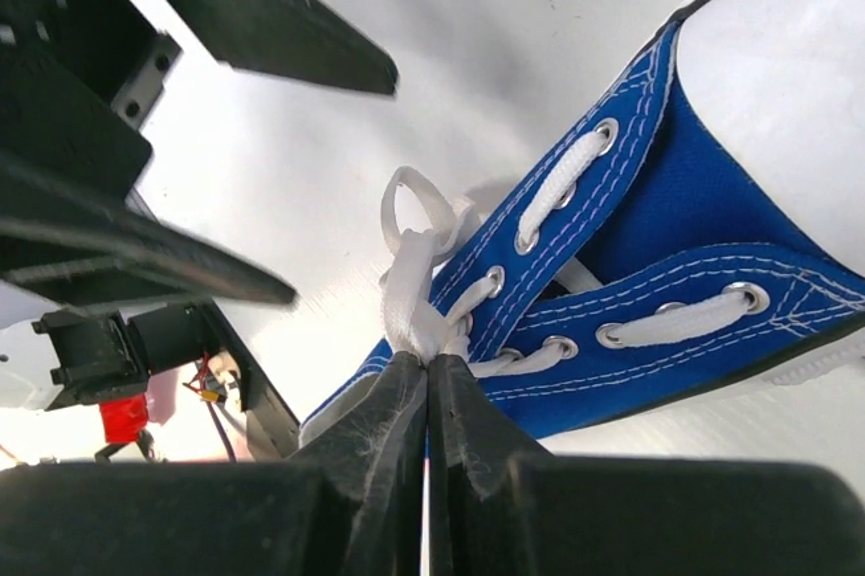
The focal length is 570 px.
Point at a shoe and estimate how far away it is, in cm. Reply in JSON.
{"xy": [753, 221], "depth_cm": 12.3}
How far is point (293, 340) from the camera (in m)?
0.430
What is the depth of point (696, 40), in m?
0.120
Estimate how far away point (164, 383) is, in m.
0.874
